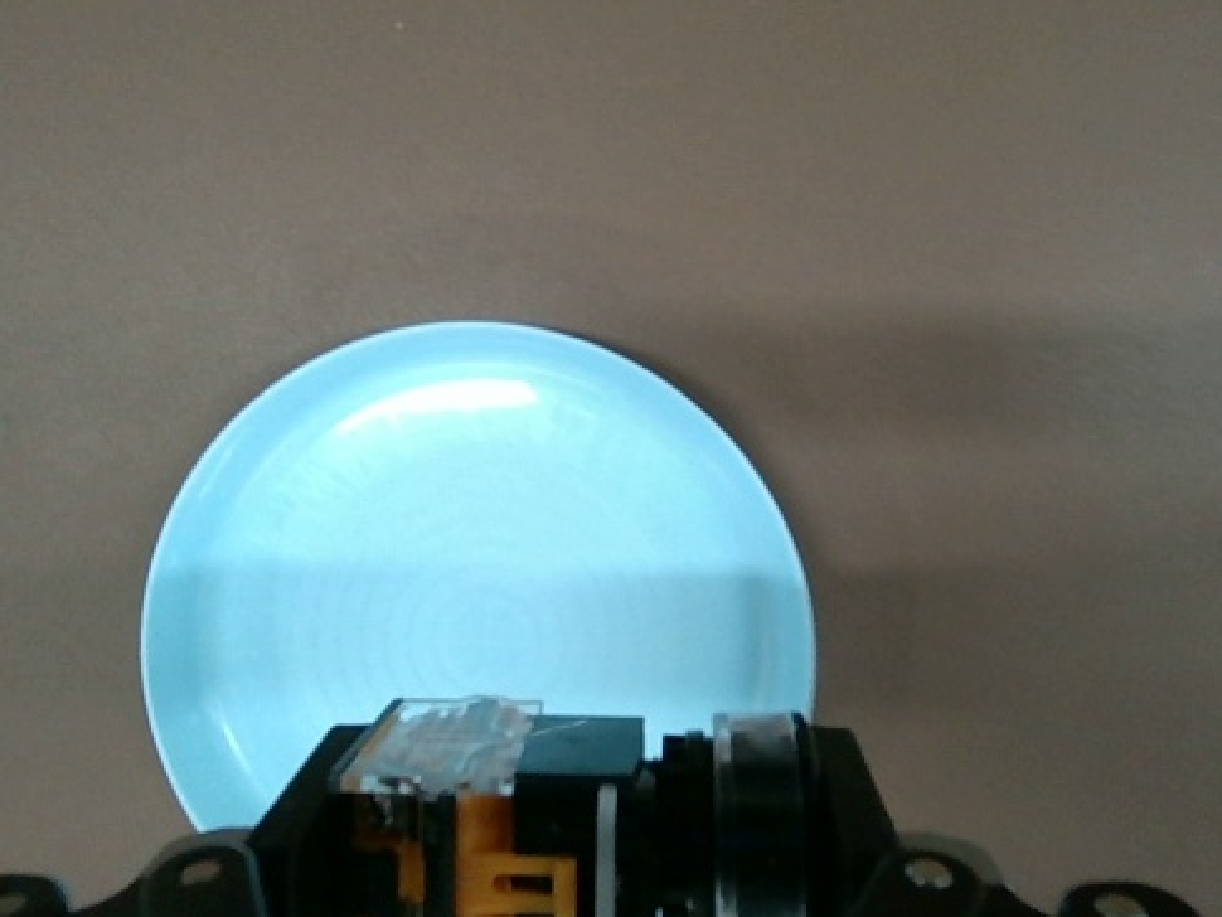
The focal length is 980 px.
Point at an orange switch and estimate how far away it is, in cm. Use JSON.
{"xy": [517, 865], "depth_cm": 12.4}
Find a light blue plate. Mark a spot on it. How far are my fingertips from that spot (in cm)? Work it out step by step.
Where the fingertips would meet: pixel (589, 800), depth ≈ 16.4 cm
Light blue plate: pixel (467, 547), depth ≈ 27.4 cm
Ahead = object depth - fingertip depth = 27.4 - 16.4 = 11.0 cm
Right of the fingertips ≈ -4.1 cm
Down from the fingertips ≈ -3.0 cm
Total distance = sqrt(ahead^2 + right^2 + down^2) = sqrt(11.0^2 + (-4.1)^2 + (-3.0)^2) = 12.1 cm
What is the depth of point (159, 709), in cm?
26.8
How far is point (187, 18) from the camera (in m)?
0.273
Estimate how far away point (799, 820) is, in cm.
13.0
